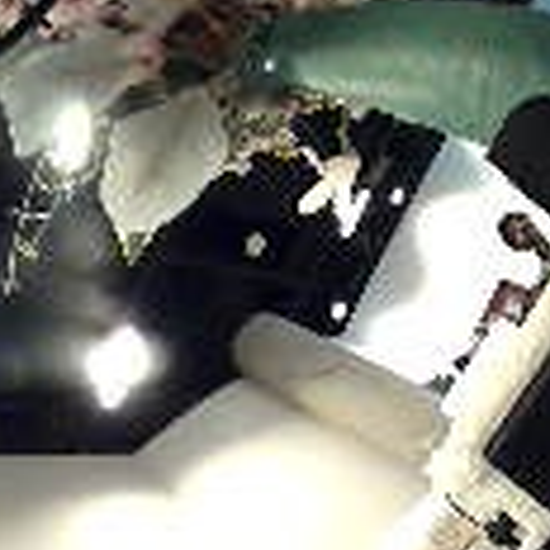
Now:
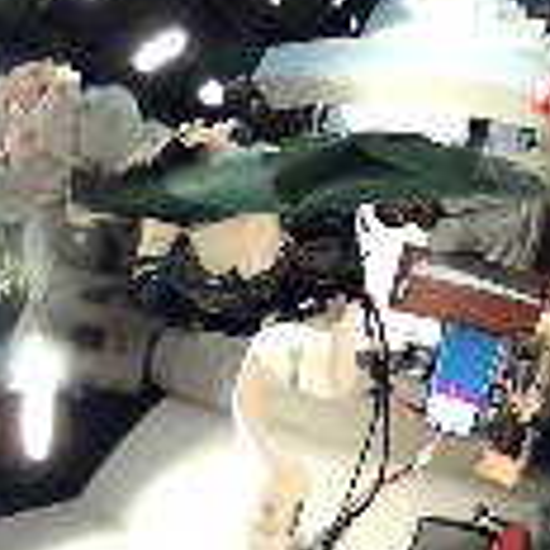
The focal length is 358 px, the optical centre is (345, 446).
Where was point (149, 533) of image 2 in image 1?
[200, 504]
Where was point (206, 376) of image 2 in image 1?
[286, 370]
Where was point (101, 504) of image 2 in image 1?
[156, 467]
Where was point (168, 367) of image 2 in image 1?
[248, 352]
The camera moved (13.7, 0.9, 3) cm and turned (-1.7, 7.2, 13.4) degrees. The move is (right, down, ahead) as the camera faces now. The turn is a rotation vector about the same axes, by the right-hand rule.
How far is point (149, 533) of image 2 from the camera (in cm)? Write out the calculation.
Match in image 1: (200, 504)
Lens distortion: too large to triangulate
Depth ≈ 208.1 cm
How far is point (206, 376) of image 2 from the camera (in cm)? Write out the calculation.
Match in image 1: (286, 370)
Lens distortion: too large to triangulate
Depth ≈ 276.6 cm
